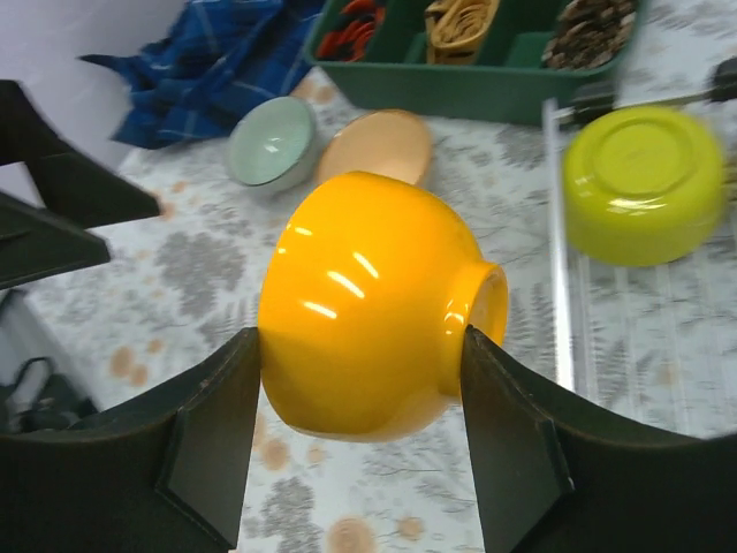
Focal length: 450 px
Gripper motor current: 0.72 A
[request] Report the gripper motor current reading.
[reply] 0.72 A
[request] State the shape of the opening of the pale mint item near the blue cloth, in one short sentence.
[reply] Its opening is round.
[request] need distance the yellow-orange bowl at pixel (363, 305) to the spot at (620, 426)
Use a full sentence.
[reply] The vector from the yellow-orange bowl at pixel (363, 305) to the spot at (620, 426) has a length of 3.1 inches.
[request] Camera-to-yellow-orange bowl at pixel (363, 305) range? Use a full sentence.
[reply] The camera sees the yellow-orange bowl at pixel (363, 305) at a depth of 5.3 inches.
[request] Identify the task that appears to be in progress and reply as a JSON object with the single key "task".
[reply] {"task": "moving a bowl with the gripper"}
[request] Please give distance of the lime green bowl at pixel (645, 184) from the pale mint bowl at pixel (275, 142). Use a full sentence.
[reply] The pale mint bowl at pixel (275, 142) lies at a distance from the lime green bowl at pixel (645, 184) of about 15.1 inches.
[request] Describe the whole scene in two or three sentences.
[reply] A black two-fingered gripper holds a glossy yellow-orange bowl above a white surface with a grey and tan pattern. Behind it are a pale mint bowl, a peach-coloured round dish, a dark green divided container and a crumpled blue cloth. On the right, an upside-down lime green bowl rests on a rack, and other dark objects are at the left edge.
